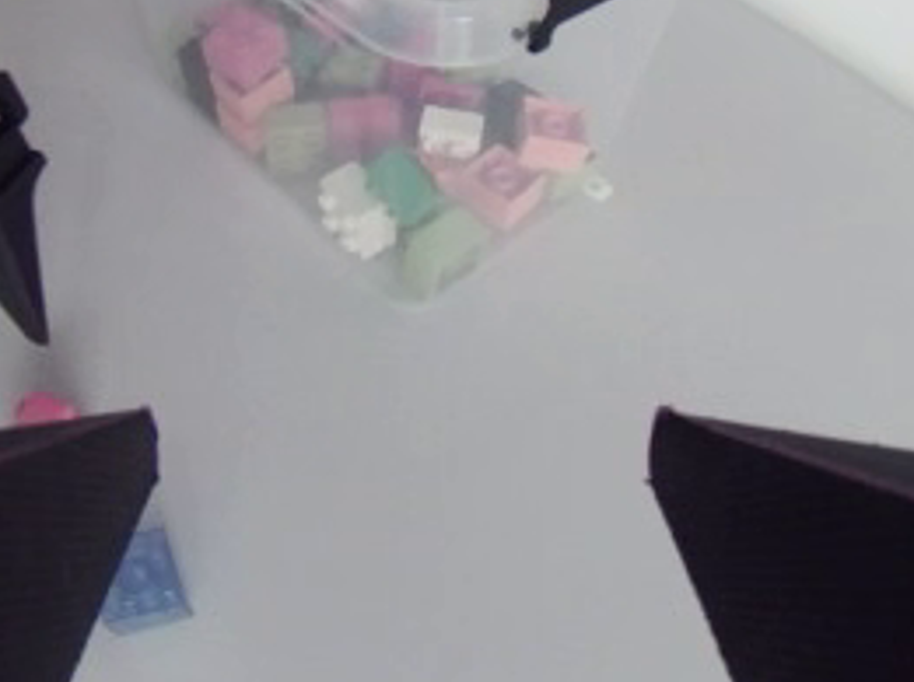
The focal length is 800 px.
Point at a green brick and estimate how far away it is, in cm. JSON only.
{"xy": [449, 243], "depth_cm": 34.2}
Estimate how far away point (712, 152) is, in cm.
45.4
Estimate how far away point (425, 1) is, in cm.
21.6
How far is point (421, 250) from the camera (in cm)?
33.4
